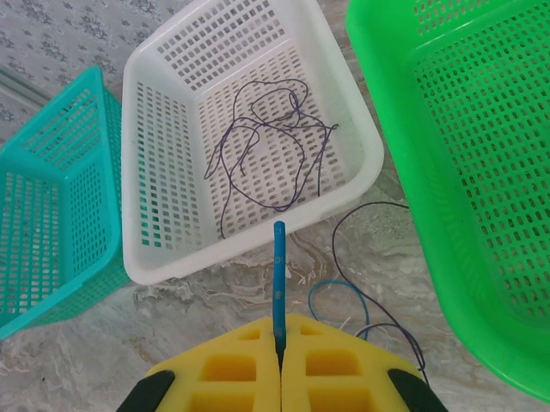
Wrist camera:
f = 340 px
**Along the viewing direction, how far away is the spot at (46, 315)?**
41.8 cm, roughly.

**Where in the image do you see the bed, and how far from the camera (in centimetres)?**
I can't answer that: there isn't a bed in the photo.

